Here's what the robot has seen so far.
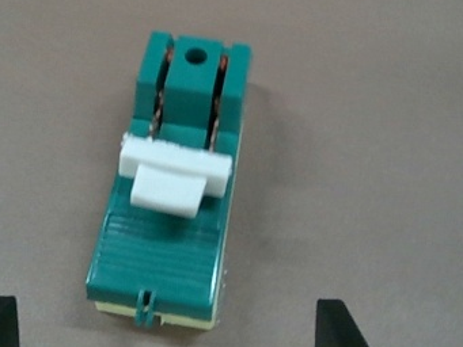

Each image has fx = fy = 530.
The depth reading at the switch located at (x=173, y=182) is 175 mm.
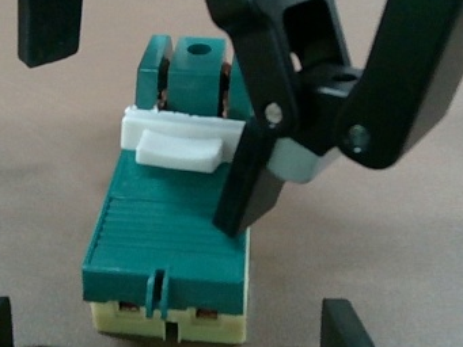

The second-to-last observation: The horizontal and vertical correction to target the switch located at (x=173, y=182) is 1 mm to the right and 44 mm up.
